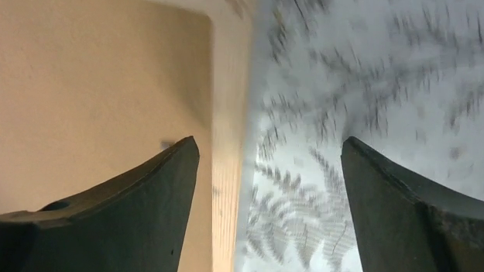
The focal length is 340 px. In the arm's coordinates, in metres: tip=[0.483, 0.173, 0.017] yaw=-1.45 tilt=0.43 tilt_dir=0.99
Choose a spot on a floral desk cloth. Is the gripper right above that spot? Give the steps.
Floral desk cloth: at (433, 40)
Going straight down, the gripper lands at: (278, 126)
Gap right in the image ≈ 0.056 m
Gap up in the image ≈ 0.052 m
Image right, in the arm's axes = (cos(yaw), sin(yaw)) = (cos(-1.45), sin(-1.45)) = (0.121, -0.993)
Image up, in the arm's axes = (-sin(yaw), cos(yaw)) = (0.993, 0.121)
Move = gap right × image right + gap up × image up = 0.056 × (0.121, -0.993) + 0.052 × (0.993, 0.121) = (0.058, -0.049) m
Target = tip + move = (0.483, 0.173) + (0.058, -0.049) = (0.541, 0.124) m
Length of the move = √(0.058² + (-0.049)²) = 0.076 m
Lined up (within 0.02 m)? 0.076 ≥ 0.02, so no
